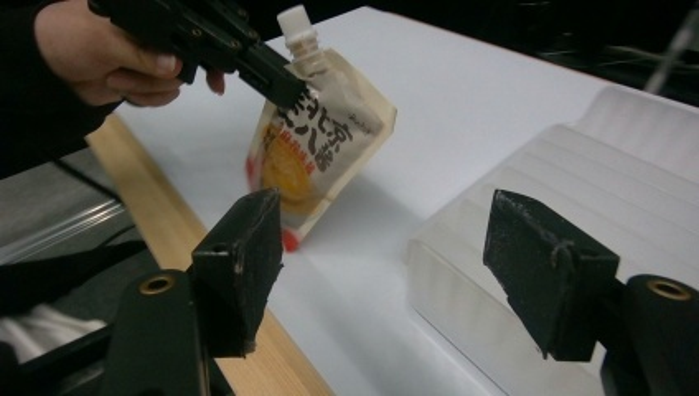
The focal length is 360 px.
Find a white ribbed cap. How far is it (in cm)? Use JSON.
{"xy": [294, 22], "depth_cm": 20.6}
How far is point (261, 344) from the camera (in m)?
0.267
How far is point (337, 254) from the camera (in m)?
0.297
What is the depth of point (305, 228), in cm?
27.5
